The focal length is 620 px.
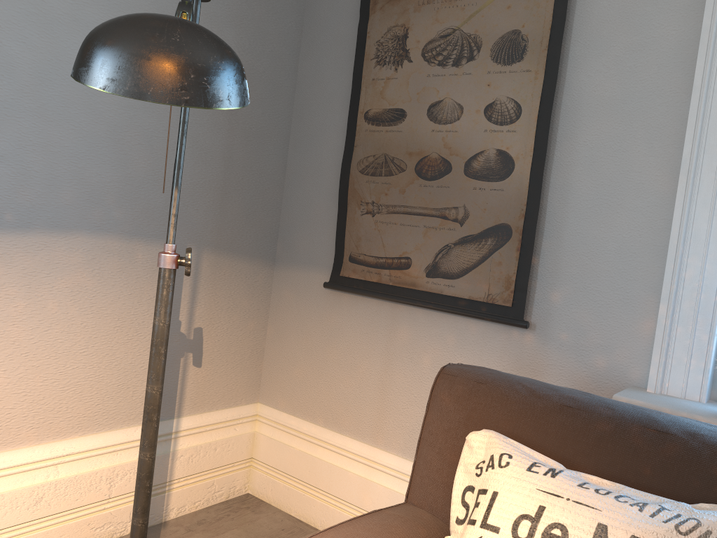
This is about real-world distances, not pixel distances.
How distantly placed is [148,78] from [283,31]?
6.71ft

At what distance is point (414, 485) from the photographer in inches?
53.0

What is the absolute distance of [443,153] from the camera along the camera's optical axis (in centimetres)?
200

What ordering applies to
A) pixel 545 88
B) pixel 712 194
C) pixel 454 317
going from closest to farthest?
1. pixel 712 194
2. pixel 545 88
3. pixel 454 317

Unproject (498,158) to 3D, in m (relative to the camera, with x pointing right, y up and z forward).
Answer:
(0.43, 0.32, 1.89)

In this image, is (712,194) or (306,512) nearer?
(712,194)

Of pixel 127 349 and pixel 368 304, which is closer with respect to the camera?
pixel 127 349

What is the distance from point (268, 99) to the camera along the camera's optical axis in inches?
93.0

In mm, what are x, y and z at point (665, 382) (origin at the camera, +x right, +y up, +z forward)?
(792, -304, 1601)

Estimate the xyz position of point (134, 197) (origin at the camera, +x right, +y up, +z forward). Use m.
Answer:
(-0.71, 0.22, 1.97)

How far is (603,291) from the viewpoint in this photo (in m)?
1.72

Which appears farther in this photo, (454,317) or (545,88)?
(454,317)

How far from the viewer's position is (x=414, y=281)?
2059mm

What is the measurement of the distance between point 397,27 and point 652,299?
47.6 inches

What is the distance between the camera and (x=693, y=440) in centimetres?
107

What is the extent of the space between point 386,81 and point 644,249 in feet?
3.34

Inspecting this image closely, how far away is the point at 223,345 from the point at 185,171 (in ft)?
2.19

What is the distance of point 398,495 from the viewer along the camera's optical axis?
6.76 ft

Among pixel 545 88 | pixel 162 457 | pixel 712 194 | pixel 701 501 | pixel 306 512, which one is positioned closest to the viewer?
pixel 701 501

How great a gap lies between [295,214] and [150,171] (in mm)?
620

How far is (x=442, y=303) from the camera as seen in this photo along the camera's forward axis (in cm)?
199

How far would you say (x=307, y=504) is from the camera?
7.55ft

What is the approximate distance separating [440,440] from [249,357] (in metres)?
1.29
